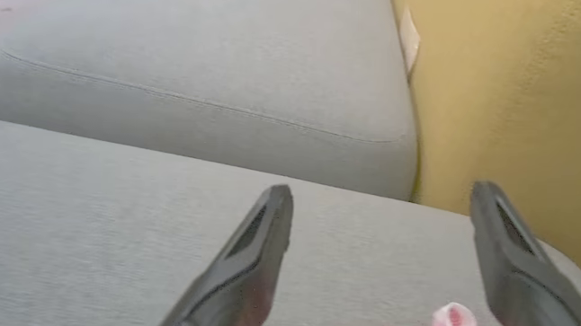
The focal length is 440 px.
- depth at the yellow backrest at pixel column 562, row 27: 39.2 centimetres
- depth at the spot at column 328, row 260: 33.7 centimetres
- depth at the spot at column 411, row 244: 37.3 centimetres
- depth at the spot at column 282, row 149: 56.2 centimetres
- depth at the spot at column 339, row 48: 70.6 centimetres
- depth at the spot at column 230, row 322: 7.7 centimetres
